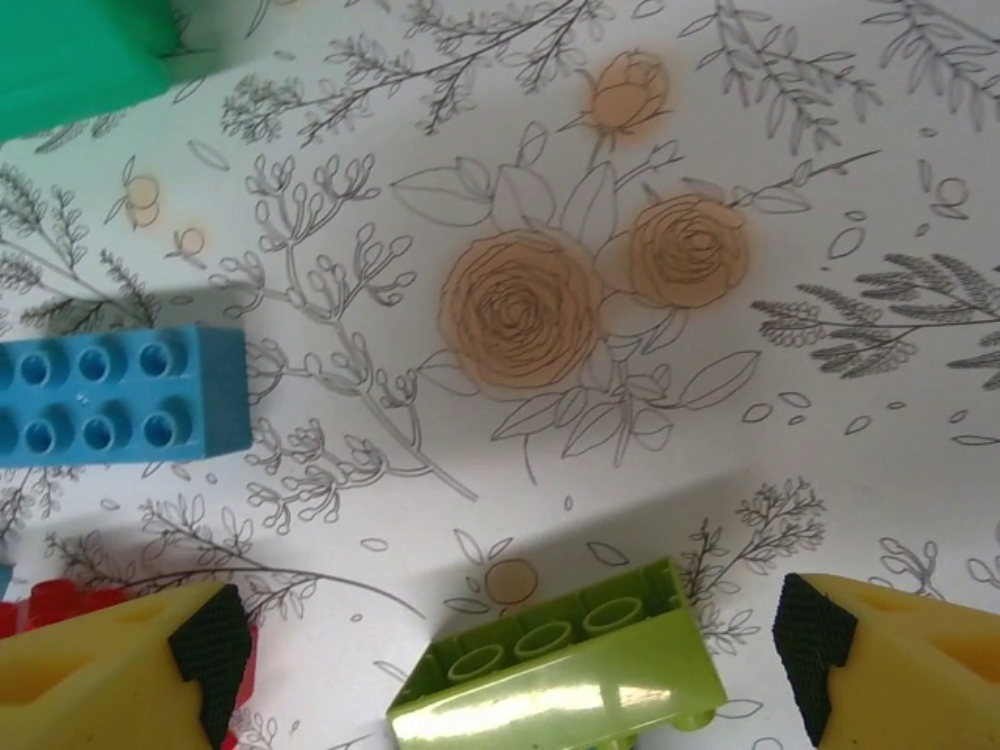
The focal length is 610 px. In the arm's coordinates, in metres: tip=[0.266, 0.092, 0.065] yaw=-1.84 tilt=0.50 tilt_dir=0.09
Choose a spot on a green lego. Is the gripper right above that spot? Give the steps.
Green lego: at (605, 663)
Going straight down, the gripper lands at: (551, 528)
Gap right in the picture: about 0.013 m
Gap up in the picture: about -0.017 m
Picture right, in the arm's axes = (cos(yaw), sin(yaw)) = (cos(-1.84), sin(-1.84)) = (-0.266, -0.964)
Picture up, in the arm's axes = (-sin(yaw), cos(yaw)) = (0.964, -0.266)
Move = gap right * picture right + gap up * picture up = 0.013 * (-0.266, -0.964) + (-0.017) * (0.964, -0.266) = (-0.020, -0.008) m
Goal = tip + move = (0.266, 0.092) + (-0.020, -0.008) = (0.246, 0.084) m
Distance to move = sqrt((-0.020)^2 + (-0.008)^2) = 0.022 m
Lined up (within 0.02 m)? 0.022 >= 0.02, so no
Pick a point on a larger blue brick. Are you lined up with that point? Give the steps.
Larger blue brick: at (158, 394)
Going straight down, the gripper lands at: (551, 528)
Gap right in the picture: about -0.089 m
Gap up in the picture: about 0.034 m
Picture right, in the arm's axes = (cos(yaw), sin(yaw)) = (cos(-1.84), sin(-1.84)) = (-0.266, -0.964)
Picture up, in the arm's axes = (-sin(yaw), cos(yaw)) = (0.964, -0.266)
Move = gap right * picture right + gap up * picture up = -0.089 * (-0.266, -0.964) + 0.034 * (0.964, -0.266) = (0.056, 0.077) m
Goal = tip + move = (0.266, 0.092) + (0.056, 0.077) = (0.322, 0.169) m
Distance to move = sqrt(0.056^2 + 0.077^2) = 0.095 m
Lined up (within 0.02 m)? 0.095 >= 0.02, so no
